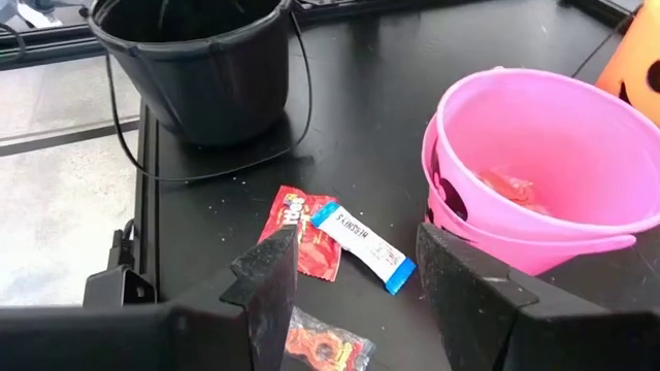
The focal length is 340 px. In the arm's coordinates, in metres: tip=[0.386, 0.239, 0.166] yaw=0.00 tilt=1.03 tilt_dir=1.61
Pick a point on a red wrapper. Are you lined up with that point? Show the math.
Red wrapper: at (296, 205)
Going straight down, the gripper lands at: (358, 353)
Offset right in the image ≈ -0.052 m
Offset up in the image ≈ 0.126 m
Image right, in the arm's axes = (cos(yaw), sin(yaw)) = (cos(0.00), sin(0.00)) = (1.000, 0.000)
Image up, in the arm's axes = (-sin(yaw), cos(yaw)) = (0.000, 1.000)
Move = offset right × image right + offset up × image up = -0.052 × (1.000, 0.000) + 0.126 × (0.000, 1.000) = (-0.052, 0.126) m
Target = tip + move = (0.386, 0.239) + (-0.052, 0.126) = (0.334, 0.365) m
Length of the move = √((-0.052)² + 0.126²) = 0.136 m
Lined up (within 0.02 m)? 0.136 ≥ 0.02, so no
